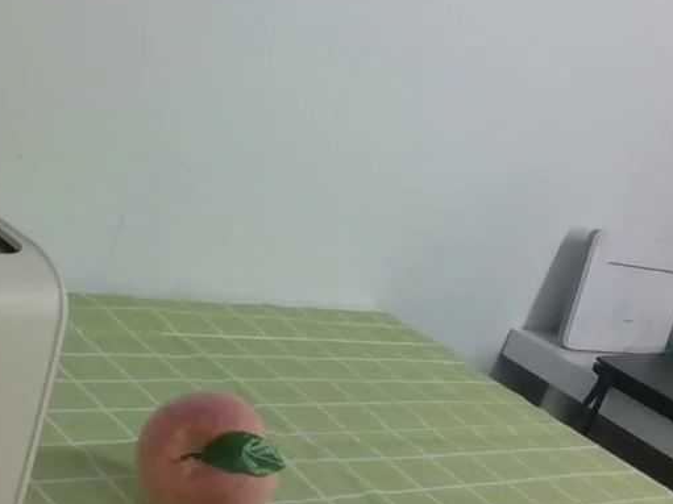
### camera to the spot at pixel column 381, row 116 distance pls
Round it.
The spot at pixel column 381, row 116 sits 112 cm from the camera.

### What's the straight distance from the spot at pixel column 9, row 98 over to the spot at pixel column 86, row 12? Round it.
distance from the spot at pixel column 9, row 98 to the spot at pixel column 86, row 12 is roughly 8 cm

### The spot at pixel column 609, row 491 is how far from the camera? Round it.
Seen from the camera, the spot at pixel column 609, row 491 lies at a depth of 95 cm.

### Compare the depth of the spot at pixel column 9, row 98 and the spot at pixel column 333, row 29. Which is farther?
Checking the spot at pixel column 9, row 98 against the spot at pixel column 333, row 29, the farther from the camera turns out to be the spot at pixel column 333, row 29.

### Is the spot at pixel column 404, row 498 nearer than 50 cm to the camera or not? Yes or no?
No.

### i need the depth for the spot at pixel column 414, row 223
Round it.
The camera's distance to the spot at pixel column 414, row 223 comes out to 122 cm.

